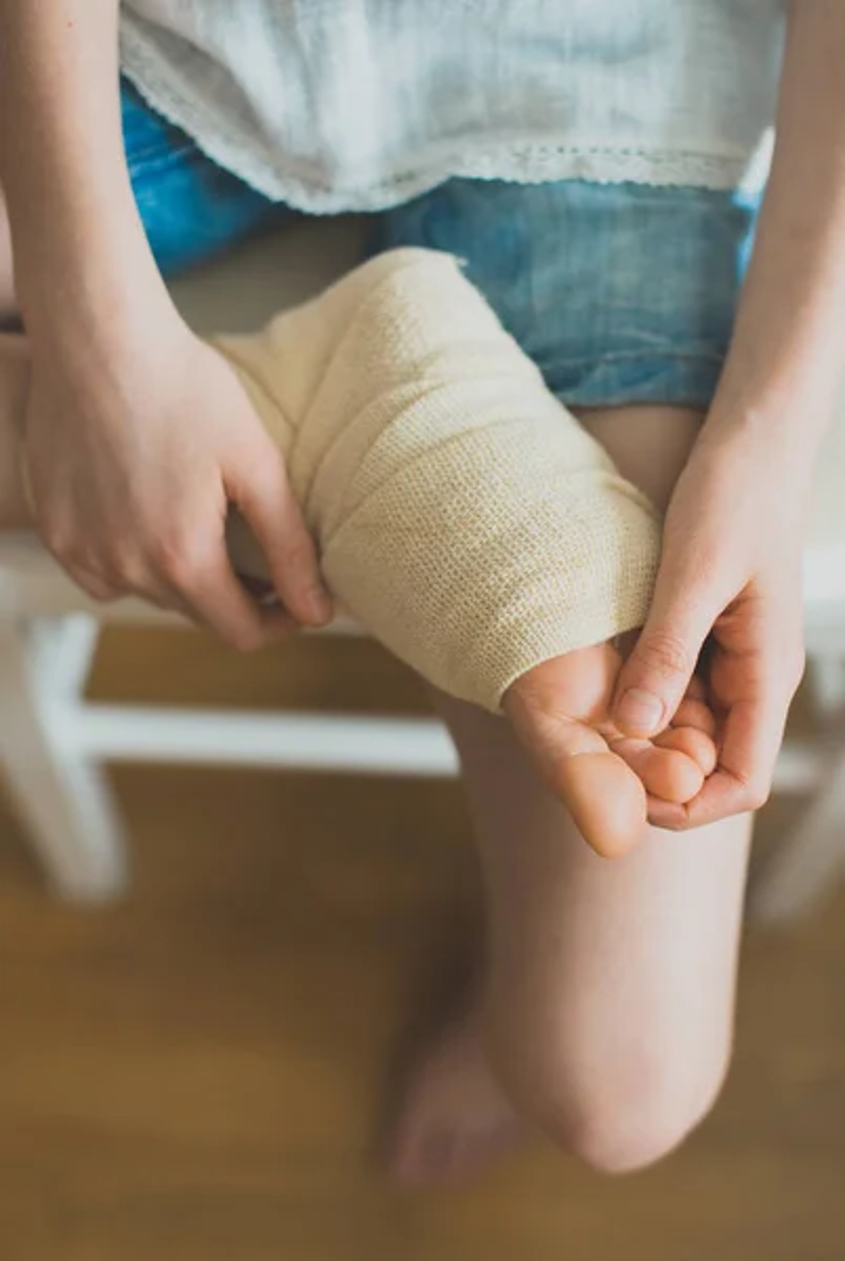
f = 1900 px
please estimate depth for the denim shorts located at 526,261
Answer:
Approximately 85.2cm
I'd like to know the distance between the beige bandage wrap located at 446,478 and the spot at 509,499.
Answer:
Approximately 2.8cm
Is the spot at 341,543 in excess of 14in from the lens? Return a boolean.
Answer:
True
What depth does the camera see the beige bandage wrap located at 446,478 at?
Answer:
Approximately 76.6cm
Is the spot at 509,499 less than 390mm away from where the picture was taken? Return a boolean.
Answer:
False
